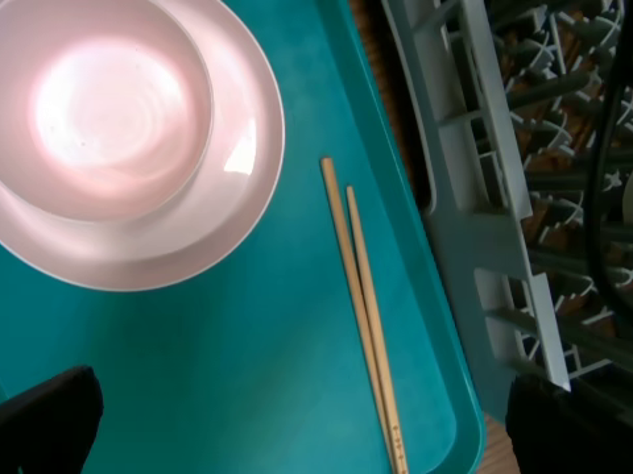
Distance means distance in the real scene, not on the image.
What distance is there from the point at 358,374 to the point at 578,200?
18.9cm

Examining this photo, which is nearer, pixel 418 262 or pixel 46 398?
pixel 46 398

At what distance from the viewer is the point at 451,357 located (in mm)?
305

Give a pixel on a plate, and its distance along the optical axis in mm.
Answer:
[239,184], 267 mm

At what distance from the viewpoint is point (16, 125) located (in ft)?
0.760

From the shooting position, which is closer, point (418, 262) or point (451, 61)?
point (451, 61)

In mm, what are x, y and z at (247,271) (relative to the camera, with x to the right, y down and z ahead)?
(-46, 23, 282)

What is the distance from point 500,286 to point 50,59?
11.31 inches

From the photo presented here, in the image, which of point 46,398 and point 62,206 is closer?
point 46,398

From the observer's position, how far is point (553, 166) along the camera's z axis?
1.007 ft

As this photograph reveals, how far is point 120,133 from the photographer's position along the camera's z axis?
9.96 inches

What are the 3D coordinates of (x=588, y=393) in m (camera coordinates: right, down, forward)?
(0.192, 0.110, 0.303)

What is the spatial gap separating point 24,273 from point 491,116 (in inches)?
10.95

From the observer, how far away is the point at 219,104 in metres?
0.262

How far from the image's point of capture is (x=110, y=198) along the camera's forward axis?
0.829 feet

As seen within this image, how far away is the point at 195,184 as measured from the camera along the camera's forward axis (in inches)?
10.43

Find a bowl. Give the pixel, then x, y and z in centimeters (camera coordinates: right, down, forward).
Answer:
[81,107], at (-13.9, -7.6, 24.7)

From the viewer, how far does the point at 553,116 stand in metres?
0.291

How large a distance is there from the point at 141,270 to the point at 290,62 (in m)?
0.160
